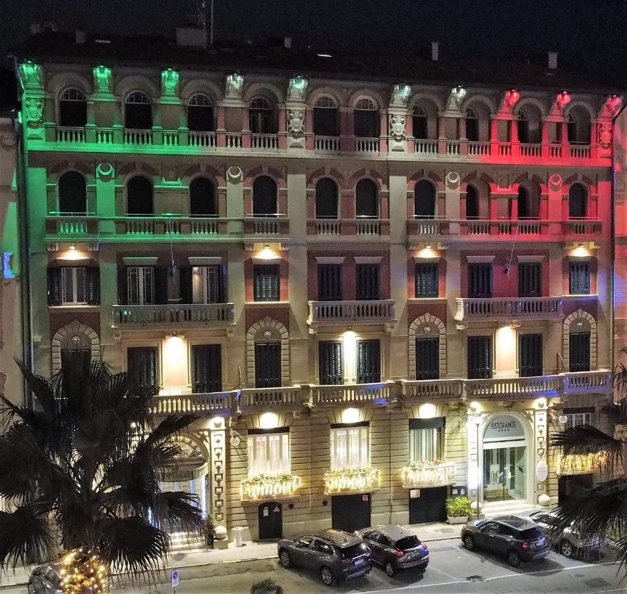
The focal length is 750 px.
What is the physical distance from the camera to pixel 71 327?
3428 centimetres

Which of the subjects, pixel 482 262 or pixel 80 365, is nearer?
pixel 80 365

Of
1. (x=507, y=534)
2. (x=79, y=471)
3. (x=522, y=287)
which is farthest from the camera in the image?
(x=522, y=287)

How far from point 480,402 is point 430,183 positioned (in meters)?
11.4

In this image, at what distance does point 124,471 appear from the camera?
67.0 feet

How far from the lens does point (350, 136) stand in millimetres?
36875

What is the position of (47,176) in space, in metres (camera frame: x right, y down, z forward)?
(-12.01, -5.44, 33.91)

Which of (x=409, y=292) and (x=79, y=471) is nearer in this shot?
(x=79, y=471)

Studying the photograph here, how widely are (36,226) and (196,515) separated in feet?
59.9

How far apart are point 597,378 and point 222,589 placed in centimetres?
2198

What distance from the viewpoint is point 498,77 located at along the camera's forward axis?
127 feet

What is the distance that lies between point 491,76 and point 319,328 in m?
15.8

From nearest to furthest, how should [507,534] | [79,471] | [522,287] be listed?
[79,471]
[507,534]
[522,287]

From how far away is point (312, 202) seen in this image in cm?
3669

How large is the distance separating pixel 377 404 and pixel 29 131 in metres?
20.5

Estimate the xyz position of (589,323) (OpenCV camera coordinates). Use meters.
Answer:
(14.77, 1.43, 40.19)

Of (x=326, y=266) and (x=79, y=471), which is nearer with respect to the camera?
(x=79, y=471)

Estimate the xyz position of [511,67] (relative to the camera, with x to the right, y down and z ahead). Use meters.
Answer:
(10.95, -12.65, 41.41)

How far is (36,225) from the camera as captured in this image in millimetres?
33688

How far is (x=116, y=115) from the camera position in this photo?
34625 mm

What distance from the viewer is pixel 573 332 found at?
4003 centimetres

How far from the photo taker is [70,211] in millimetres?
34656

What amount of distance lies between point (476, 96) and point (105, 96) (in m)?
18.3
